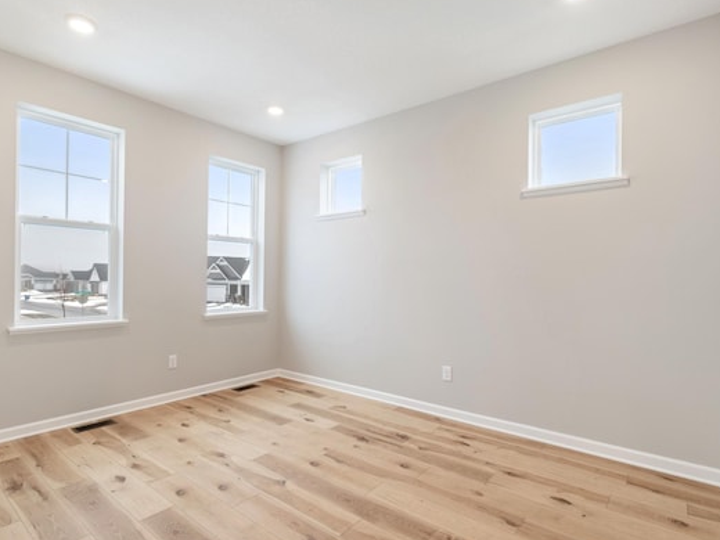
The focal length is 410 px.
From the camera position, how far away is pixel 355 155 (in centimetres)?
416

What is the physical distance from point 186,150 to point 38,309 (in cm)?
185

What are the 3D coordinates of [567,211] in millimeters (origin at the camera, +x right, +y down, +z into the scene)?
(1443, -411, 2923)

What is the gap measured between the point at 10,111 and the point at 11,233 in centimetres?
85

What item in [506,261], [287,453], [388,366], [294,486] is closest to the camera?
[294,486]

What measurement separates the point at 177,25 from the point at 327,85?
119 centimetres

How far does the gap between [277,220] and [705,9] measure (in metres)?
3.86

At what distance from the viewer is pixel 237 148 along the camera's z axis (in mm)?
4320

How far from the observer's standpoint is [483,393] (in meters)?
3.27

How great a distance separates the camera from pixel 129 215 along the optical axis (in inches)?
134

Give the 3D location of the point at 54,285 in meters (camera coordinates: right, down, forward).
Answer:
(-2.39, 0.12, 3.08)

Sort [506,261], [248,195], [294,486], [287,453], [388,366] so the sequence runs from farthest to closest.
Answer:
[248,195] → [388,366] → [506,261] → [287,453] → [294,486]

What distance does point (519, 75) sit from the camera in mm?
3162

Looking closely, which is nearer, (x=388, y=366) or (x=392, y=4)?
(x=392, y=4)

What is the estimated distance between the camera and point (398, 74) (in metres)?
3.14

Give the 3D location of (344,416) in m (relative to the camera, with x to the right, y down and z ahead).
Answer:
(-0.14, 1.24, 3.43)

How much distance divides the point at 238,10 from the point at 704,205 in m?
2.97

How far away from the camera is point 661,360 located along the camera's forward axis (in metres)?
2.59

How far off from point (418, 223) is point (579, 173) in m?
1.27

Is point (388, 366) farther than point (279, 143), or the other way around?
point (279, 143)

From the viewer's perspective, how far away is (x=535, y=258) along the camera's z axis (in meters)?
3.05

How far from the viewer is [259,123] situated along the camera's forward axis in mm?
4120

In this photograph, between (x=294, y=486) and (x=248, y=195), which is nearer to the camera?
(x=294, y=486)
